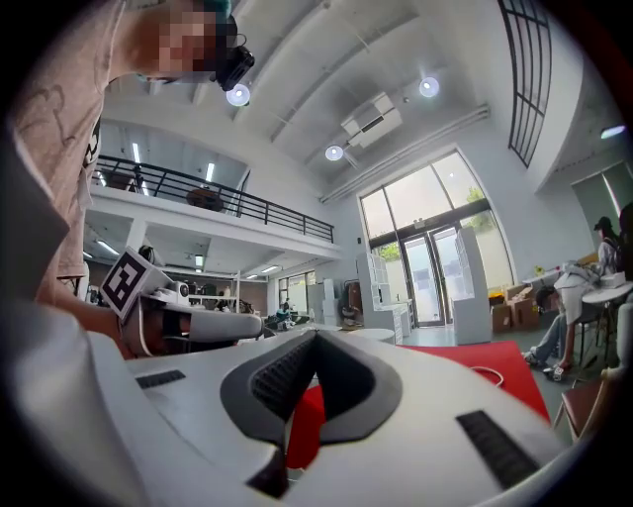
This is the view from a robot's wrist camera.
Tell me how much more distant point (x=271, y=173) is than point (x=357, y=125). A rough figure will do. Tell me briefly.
From the viewpoint, point (x=271, y=173) is farther than point (x=357, y=125) by approximately 94 centimetres.
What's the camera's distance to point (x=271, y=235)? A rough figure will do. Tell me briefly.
Looking through the camera, point (x=271, y=235) is about 344 centimetres away.
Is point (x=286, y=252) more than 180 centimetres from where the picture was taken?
yep
